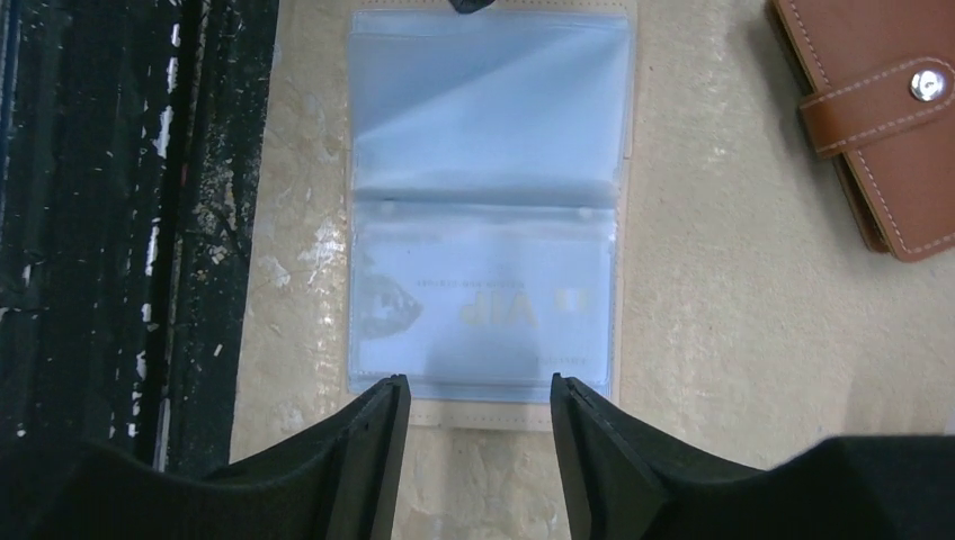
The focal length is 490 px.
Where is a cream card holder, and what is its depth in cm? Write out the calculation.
Position in the image: (492, 90)
Edge pixels: (351, 215), (621, 216)
Span in the image = sqrt((621 - 351)^2 + (216 - 215)^2) = 270 px
Physical span ≈ 10.0 cm
Depth = focal length * physical span / span in the image = 490 * 10.0 / 270 = 18.1 cm
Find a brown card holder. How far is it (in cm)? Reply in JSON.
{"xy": [873, 45], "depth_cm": 15.7}
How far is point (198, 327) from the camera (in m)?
0.193
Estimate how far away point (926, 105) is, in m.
0.154
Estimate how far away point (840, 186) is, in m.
0.180
